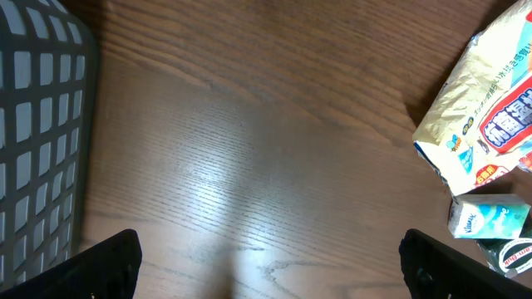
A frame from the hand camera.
**Question:** Approach-axis distance from fingertips to the packet at column 474, row 132, please. Tell me briefly.
**Answer:** Roughly 7.2 in.

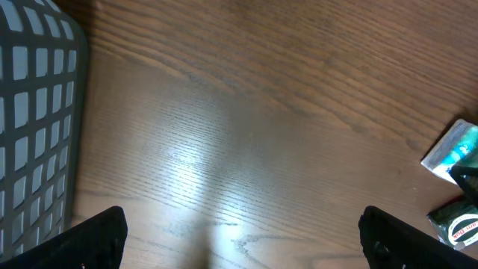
**Question:** Approach-axis distance from fingertips to the green packet at column 453, row 219, please. Tell me briefly.
**Answer:** Roughly 7.3 in.

